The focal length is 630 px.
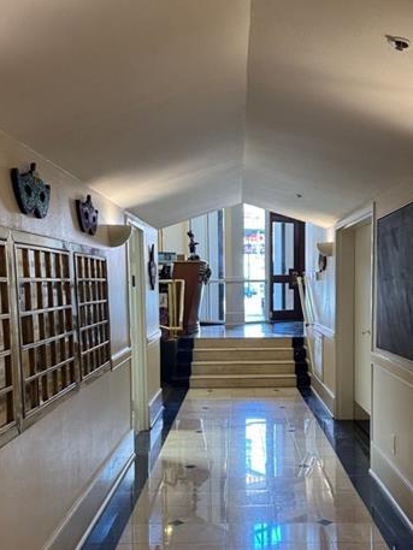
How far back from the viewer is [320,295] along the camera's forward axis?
813cm

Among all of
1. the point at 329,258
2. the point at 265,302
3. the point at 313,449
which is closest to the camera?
the point at 313,449

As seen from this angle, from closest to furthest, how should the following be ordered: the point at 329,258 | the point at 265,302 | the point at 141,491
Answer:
the point at 141,491, the point at 329,258, the point at 265,302

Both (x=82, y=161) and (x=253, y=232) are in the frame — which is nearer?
(x=82, y=161)

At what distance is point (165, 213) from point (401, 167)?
356 cm

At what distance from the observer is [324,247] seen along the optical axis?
23.9ft

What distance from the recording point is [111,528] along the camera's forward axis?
374 cm

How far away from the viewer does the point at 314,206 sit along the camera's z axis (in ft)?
21.2

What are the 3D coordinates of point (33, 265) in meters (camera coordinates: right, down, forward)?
(-0.81, -0.04, 2.97)

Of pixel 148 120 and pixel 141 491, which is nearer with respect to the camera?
pixel 148 120

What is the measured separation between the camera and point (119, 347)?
515 cm

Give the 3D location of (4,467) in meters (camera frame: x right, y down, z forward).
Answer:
(-0.81, 0.77, 2.45)

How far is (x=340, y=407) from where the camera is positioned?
668 cm

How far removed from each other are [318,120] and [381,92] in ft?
2.60

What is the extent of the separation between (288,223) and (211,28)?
1155cm

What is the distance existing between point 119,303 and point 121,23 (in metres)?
3.30

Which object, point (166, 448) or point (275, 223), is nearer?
point (166, 448)

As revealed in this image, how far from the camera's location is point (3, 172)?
2.66 meters

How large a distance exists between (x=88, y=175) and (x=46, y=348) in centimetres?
131

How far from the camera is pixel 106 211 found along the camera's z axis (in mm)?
4889

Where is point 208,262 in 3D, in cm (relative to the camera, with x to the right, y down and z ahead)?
(6, -24, 1342)

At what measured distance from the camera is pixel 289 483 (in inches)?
179

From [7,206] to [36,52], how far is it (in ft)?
2.48
